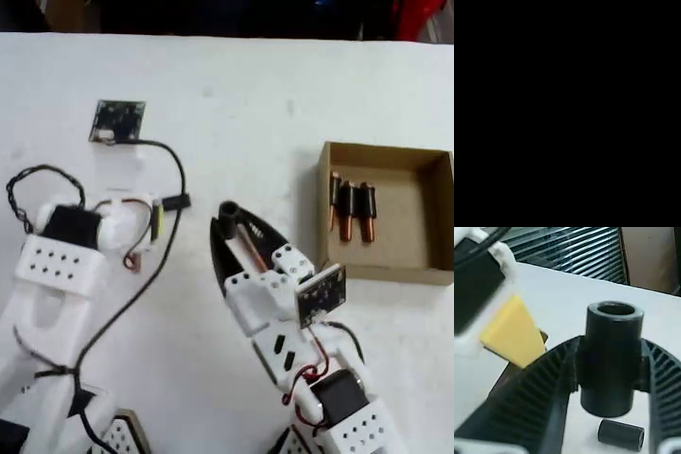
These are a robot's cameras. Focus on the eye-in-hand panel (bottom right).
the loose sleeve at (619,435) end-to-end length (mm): 35
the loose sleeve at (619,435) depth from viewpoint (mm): 265
